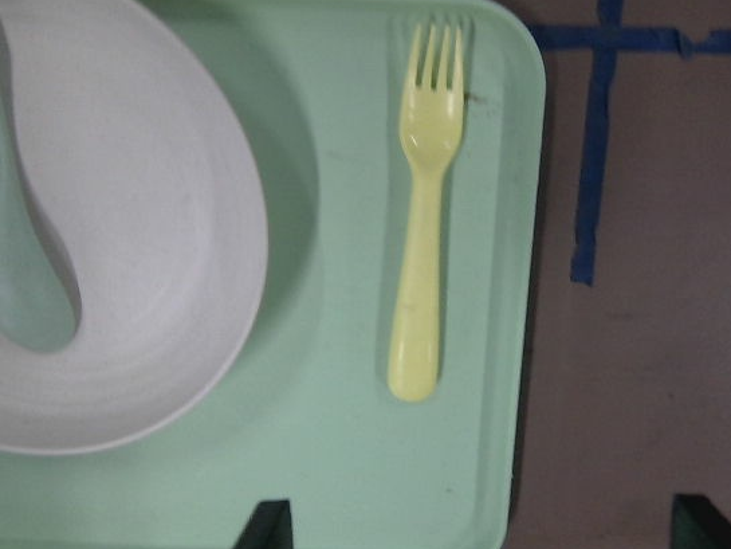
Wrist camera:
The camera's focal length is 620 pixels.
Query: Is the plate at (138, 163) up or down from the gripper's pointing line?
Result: Up
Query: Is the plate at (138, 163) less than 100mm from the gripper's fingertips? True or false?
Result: False
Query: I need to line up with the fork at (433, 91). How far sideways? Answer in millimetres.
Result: 12mm left
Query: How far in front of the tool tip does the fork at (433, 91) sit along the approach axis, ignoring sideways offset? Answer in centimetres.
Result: 10.2cm
